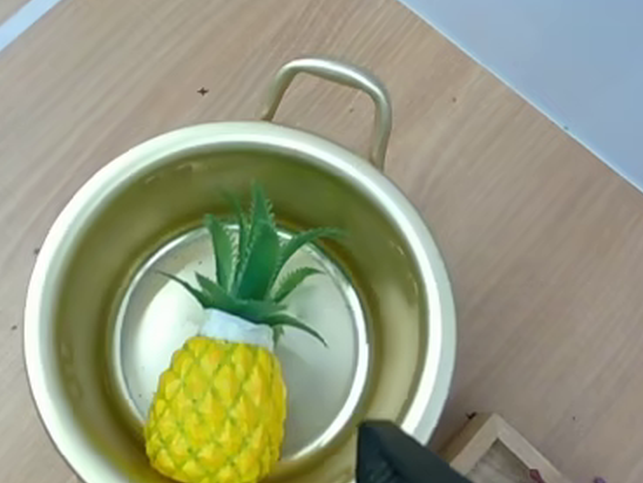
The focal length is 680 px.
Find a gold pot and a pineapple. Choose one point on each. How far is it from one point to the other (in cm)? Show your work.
Gold pot: pixel (107, 321), depth ≈ 31.5 cm
Pineapple: pixel (218, 407), depth ≈ 26.5 cm
Difference in the image plane ≈ 6.1 cm
Depth difference = 31.5 − 26.5 = 5.0 cm
Total distance = √(difference in the image plane² + depth difference²) = √(6.1² + 5.0²) = 7.9 cm
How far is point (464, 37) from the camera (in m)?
0.365
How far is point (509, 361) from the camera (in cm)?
32.9
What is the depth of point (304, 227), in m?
0.322
